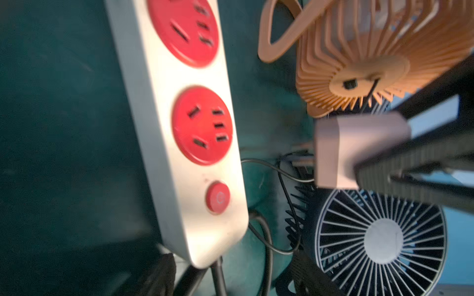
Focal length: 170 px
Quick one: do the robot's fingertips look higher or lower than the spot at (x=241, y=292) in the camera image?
higher
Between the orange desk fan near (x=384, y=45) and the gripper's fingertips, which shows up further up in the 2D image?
the orange desk fan near (x=384, y=45)
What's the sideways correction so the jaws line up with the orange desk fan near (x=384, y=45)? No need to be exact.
11 centimeters to the right
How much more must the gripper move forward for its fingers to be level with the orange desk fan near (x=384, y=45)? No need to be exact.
8 centimeters
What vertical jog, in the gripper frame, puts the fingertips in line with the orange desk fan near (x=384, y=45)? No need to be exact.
10 centimeters up
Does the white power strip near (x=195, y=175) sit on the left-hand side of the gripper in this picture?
yes
